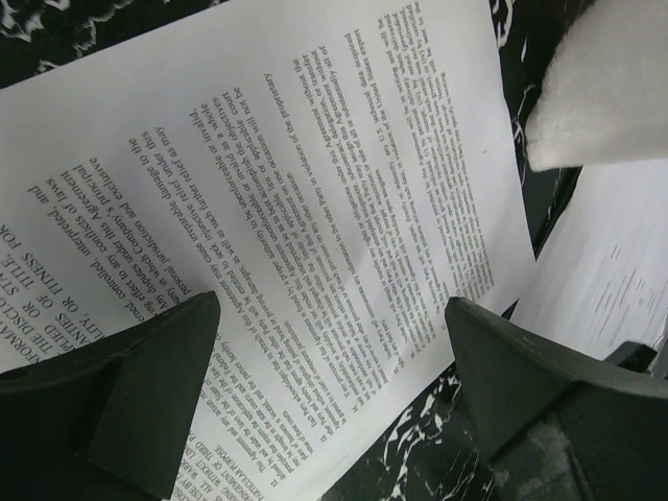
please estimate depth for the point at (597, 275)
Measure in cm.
32.8
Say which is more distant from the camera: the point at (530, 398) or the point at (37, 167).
point at (37, 167)
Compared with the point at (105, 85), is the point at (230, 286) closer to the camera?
no
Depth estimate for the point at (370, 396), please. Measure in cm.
21.3
